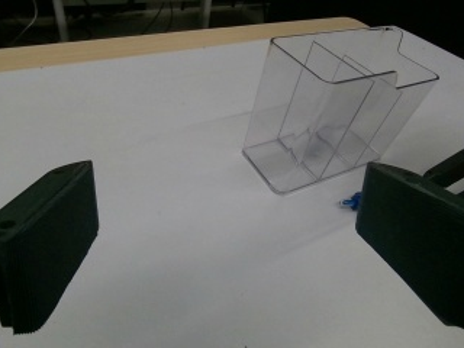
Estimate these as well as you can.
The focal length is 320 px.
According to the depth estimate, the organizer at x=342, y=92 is 7.4 inches from the camera.
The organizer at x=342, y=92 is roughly 5.7 inches across.
